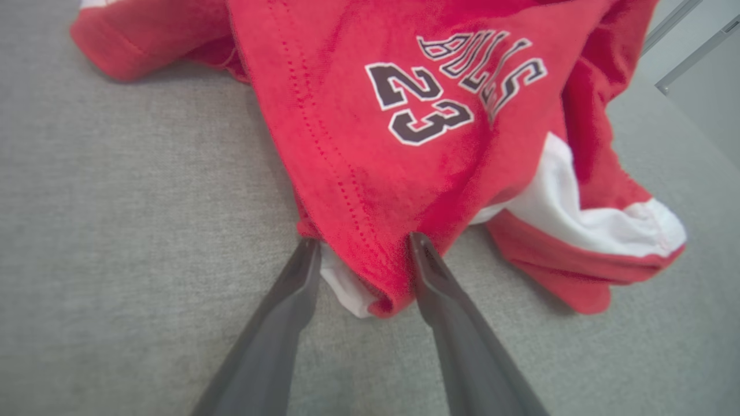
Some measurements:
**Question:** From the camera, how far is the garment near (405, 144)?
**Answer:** 4.0 inches.

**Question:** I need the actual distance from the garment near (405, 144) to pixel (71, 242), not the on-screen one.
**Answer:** 4.4 inches.

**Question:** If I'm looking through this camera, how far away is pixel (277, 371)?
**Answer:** 2.5 inches.

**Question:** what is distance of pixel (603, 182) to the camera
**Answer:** 4.2 inches.

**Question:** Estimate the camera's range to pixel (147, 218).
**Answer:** 3.7 inches.

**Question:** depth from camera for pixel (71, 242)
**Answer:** 3.3 inches.

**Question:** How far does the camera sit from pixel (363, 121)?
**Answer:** 3.9 inches.

